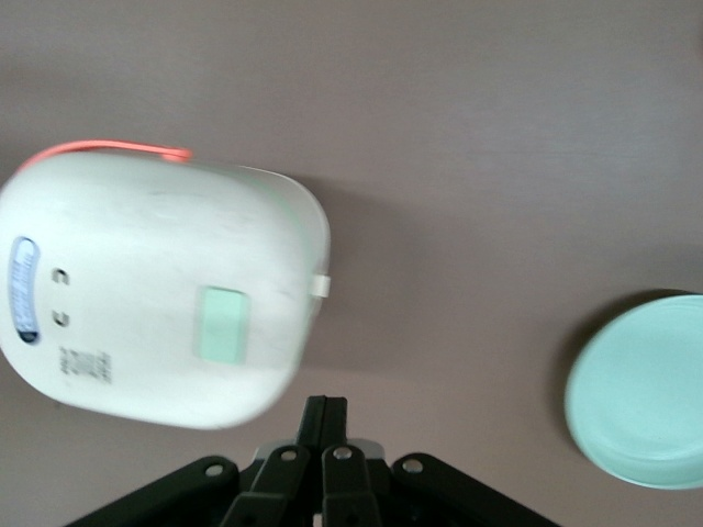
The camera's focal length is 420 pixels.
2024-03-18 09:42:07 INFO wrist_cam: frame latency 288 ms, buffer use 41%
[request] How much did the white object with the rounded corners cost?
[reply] Can't tell from the photo
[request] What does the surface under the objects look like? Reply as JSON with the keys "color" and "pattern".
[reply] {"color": "grey", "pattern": "plain"}
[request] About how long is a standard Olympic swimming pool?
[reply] 50 metres
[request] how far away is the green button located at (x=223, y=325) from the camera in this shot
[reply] 24.5cm
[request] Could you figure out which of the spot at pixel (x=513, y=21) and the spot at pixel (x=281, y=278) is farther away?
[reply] the spot at pixel (x=513, y=21)
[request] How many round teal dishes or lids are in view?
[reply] One
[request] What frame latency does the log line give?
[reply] 288 ms
